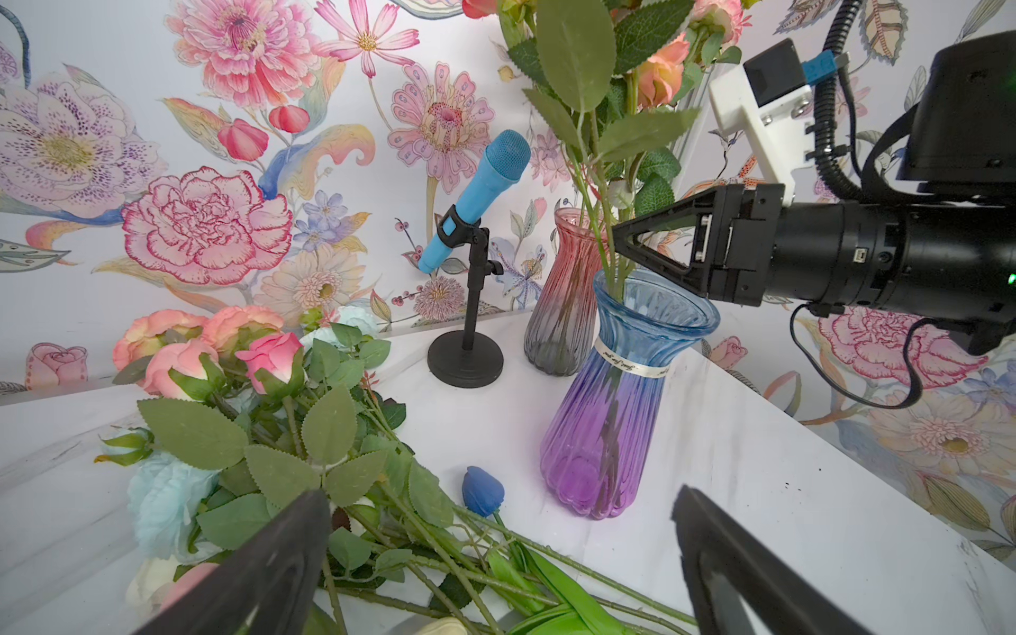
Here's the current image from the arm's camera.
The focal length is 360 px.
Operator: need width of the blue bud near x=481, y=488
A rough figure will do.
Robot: Approx. 0.04 m.
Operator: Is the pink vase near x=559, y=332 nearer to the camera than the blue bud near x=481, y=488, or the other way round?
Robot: The blue bud.
